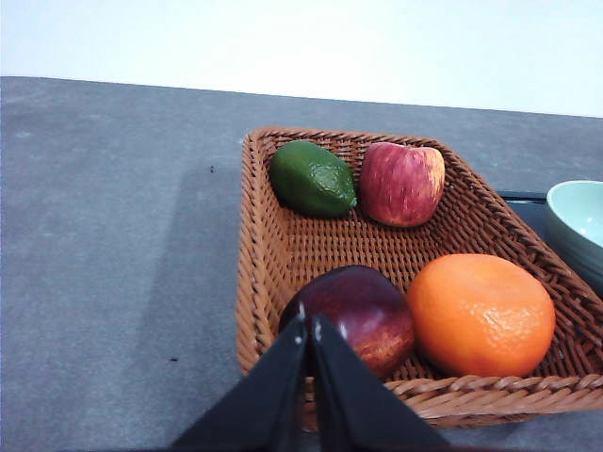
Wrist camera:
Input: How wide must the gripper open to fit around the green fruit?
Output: roughly 3.1 in
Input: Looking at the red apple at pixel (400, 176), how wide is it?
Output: roughly 2.6 in
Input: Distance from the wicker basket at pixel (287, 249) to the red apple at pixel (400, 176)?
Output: roughly 4.1 in
